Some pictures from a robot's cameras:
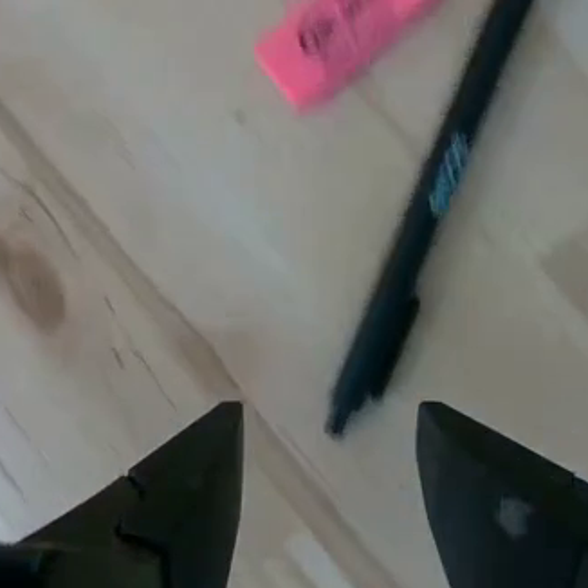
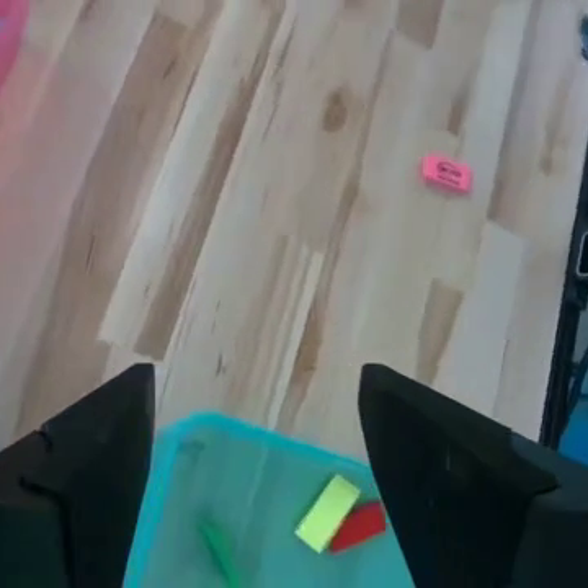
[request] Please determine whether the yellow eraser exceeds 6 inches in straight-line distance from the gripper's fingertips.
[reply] yes
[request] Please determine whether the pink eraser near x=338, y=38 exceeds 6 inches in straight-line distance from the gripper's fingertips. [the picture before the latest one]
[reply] no
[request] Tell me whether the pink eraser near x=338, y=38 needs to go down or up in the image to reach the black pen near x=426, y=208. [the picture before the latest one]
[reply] down
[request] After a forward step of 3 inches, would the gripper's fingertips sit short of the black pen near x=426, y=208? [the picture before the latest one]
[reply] no
